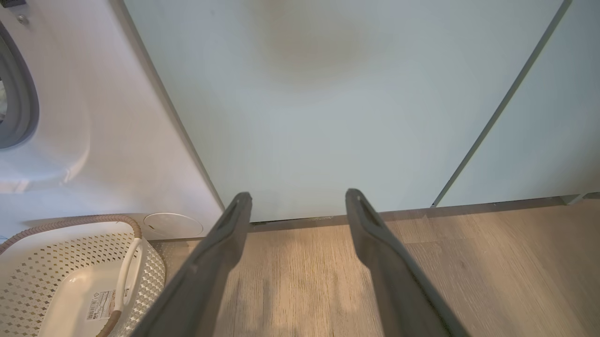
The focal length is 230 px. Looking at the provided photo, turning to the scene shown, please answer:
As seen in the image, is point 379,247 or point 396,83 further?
point 396,83

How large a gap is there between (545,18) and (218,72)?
1.121 ft

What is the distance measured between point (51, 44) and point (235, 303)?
1.530 feet

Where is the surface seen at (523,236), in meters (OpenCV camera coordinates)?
(0.523, 0.161, 0.511)

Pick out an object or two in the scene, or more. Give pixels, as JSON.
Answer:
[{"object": "basket", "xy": [28, 267]}]

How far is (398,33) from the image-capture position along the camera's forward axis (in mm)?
220

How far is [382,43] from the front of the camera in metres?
0.225

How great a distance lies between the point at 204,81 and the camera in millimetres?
239

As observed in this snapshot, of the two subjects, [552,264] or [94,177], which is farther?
[552,264]

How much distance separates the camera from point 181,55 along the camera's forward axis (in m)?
0.217

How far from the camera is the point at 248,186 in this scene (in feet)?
1.241

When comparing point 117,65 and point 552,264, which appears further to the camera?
point 552,264

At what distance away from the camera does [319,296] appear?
44.7cm

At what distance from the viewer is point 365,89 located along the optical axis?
0.860 ft

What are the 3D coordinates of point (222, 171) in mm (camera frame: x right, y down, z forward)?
(-115, 6, 346)

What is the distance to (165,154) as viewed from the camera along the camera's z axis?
31.1 centimetres

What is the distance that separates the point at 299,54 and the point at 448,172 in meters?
0.333

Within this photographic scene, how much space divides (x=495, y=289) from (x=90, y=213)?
0.793m
